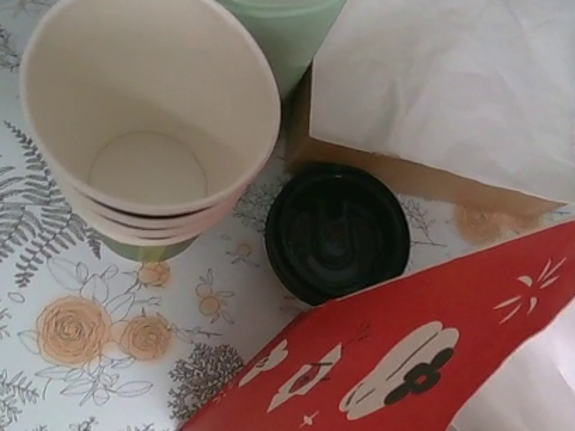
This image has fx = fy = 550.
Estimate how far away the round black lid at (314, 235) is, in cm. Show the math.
Actual size ≈ 9.1 cm
Opposite edges: (268, 253), (398, 204)
Apparent size = √((398 - 268)² + (253 - 204)²) = 139 px
Distance = focal length × actual size / apparent size = 550 × 9.1 / 139 = 36.0 cm
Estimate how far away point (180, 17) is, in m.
0.206
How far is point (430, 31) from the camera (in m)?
0.364
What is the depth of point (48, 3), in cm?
33.9
